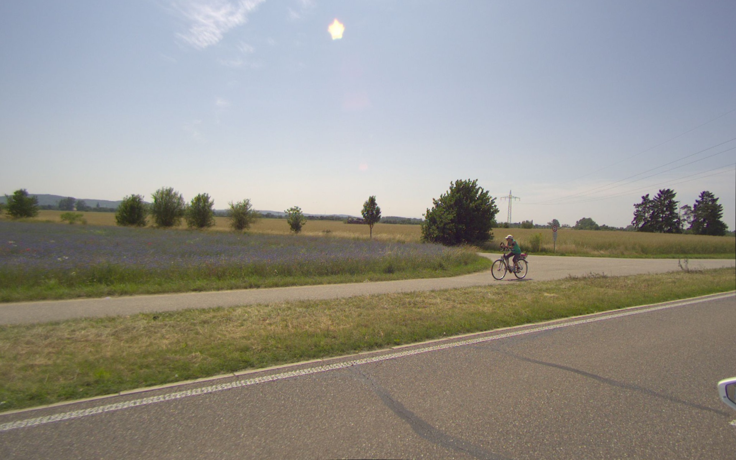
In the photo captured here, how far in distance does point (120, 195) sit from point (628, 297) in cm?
6533

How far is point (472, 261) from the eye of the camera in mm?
17201

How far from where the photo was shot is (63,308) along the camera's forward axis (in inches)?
281

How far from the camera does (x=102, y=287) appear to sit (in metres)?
9.05

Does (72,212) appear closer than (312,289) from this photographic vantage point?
No

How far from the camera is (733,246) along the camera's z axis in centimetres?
4101

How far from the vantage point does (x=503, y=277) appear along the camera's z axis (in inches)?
517

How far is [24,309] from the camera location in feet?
23.0

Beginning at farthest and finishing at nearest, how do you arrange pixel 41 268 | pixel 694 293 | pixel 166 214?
pixel 166 214, pixel 694 293, pixel 41 268

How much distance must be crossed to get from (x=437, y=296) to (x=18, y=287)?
31.2 ft

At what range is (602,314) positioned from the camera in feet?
23.6

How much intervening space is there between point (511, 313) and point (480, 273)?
26.0 ft

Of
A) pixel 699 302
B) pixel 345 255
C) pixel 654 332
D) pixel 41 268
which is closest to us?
pixel 654 332

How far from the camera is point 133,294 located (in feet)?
28.7

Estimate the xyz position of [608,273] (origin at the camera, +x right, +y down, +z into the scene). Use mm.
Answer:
(9167, 1490, 14519)

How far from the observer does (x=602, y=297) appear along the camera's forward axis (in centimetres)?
863

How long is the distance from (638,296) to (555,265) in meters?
9.53

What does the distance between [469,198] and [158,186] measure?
43423 millimetres

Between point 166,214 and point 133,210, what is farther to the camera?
point 133,210

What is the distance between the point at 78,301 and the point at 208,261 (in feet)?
12.4

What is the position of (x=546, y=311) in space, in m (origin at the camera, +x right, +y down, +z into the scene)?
(3.29, 1.43, 7.10)

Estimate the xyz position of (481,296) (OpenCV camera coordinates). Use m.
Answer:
(2.67, 1.47, 9.10)

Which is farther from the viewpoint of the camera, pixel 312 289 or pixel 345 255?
pixel 345 255
